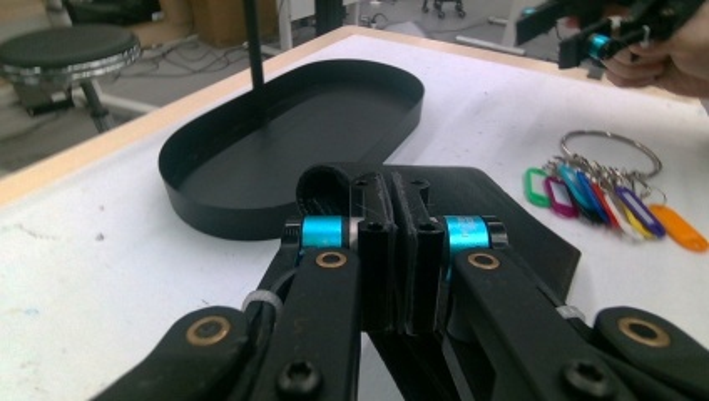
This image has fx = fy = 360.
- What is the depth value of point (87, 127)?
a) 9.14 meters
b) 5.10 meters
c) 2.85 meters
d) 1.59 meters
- d)
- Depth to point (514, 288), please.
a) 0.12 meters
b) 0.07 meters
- b)
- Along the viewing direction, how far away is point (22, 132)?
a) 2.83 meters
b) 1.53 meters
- b)
